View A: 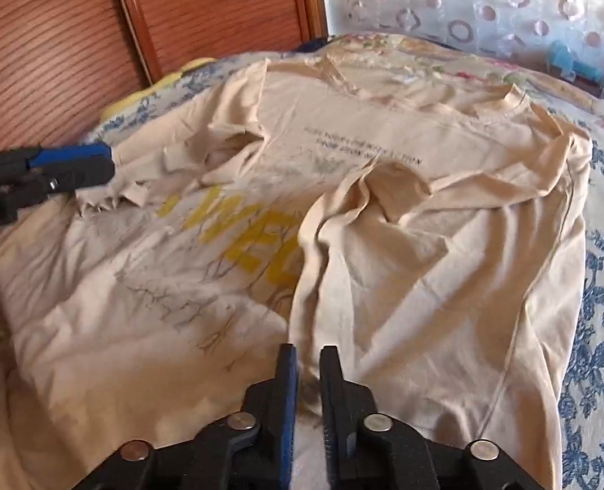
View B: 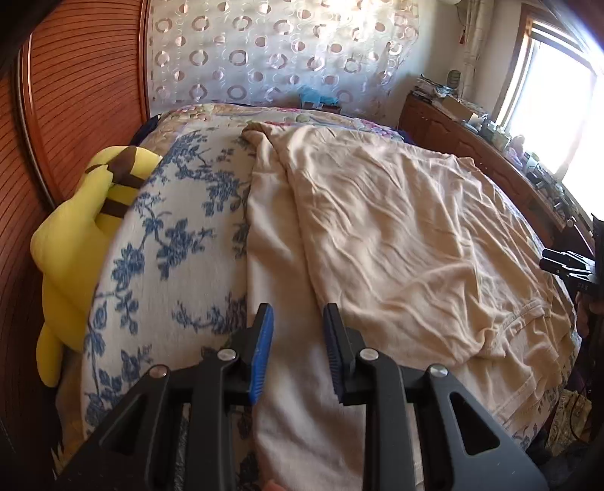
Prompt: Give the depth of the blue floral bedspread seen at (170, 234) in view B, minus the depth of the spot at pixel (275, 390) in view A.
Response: 0.069 m

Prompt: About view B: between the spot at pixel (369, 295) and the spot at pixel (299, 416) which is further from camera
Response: The spot at pixel (369, 295)

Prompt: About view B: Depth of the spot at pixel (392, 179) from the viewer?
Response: 0.242 m

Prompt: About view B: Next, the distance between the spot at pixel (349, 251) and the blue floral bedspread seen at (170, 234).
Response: 0.135 m

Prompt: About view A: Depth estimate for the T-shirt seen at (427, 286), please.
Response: 0.155 m

